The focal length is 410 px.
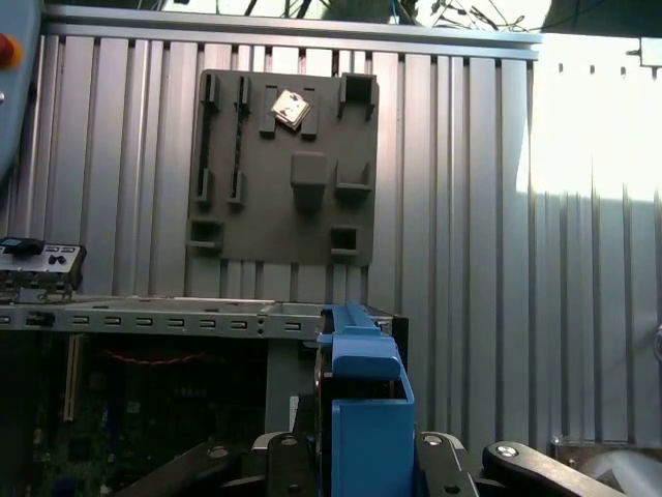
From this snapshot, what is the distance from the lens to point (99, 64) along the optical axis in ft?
1.546

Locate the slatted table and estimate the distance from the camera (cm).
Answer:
(465, 206), 48.5 cm

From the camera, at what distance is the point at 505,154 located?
0.490 metres

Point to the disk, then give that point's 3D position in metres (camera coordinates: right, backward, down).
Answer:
(367, 404), at (0.010, -0.107, 0.039)

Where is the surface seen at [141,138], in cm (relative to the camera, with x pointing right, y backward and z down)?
(-21.9, -46.9, -13.4)

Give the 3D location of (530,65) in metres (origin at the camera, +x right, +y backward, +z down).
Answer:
(0.246, -0.501, -0.233)

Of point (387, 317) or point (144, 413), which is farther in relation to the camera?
point (144, 413)

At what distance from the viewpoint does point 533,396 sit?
472mm

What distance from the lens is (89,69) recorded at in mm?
470

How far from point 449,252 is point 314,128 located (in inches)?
8.28

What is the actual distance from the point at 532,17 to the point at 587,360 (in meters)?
1.374

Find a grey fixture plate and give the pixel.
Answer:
(284, 167)

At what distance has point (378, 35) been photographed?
49.2 centimetres

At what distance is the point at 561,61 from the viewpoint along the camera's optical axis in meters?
0.503

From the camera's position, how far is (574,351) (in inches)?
18.84

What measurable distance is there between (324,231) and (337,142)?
4.10 inches

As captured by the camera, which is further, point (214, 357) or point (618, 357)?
point (618, 357)

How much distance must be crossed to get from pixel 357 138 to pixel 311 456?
1.360 feet

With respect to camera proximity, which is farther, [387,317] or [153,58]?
[153,58]

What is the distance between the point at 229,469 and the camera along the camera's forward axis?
0.099 meters
